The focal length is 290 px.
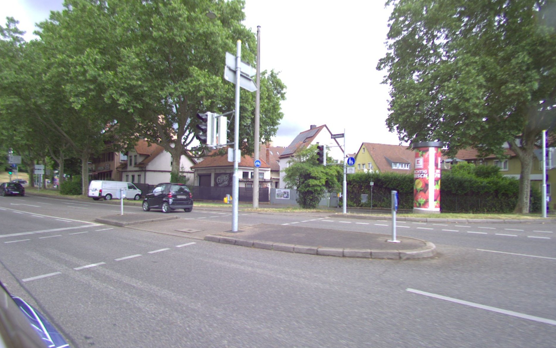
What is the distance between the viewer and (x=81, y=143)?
3335cm

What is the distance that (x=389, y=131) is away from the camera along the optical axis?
90.9 feet

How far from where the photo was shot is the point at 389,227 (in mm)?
10175

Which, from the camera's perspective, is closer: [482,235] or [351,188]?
[482,235]

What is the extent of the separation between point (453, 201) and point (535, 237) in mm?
23190

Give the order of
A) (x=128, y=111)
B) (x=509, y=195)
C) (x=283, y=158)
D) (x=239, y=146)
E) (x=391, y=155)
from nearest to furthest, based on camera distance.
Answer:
(x=239, y=146)
(x=128, y=111)
(x=509, y=195)
(x=283, y=158)
(x=391, y=155)

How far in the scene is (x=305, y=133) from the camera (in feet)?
173

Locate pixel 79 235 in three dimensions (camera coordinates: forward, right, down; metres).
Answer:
(8.41, -5.77, 1.72)

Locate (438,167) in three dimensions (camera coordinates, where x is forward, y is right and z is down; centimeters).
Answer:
(1690, 910, -36)

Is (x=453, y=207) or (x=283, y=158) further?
(x=283, y=158)

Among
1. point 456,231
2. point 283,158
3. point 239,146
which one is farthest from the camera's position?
point 283,158

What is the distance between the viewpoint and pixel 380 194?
97.3 feet

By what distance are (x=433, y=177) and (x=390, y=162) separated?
39611mm

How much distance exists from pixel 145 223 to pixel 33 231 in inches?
128

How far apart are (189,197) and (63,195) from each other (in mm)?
28731

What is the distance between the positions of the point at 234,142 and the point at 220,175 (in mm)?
28194

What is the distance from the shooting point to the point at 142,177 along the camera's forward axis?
124 feet

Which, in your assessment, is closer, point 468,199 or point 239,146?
point 239,146

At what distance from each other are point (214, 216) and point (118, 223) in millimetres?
4924

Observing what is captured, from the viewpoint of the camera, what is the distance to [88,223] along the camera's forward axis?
36.0 ft

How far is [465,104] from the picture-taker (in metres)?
14.8

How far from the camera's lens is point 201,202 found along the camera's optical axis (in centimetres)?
1520

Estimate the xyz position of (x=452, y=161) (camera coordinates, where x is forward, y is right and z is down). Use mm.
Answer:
(19467, 11415, -786)
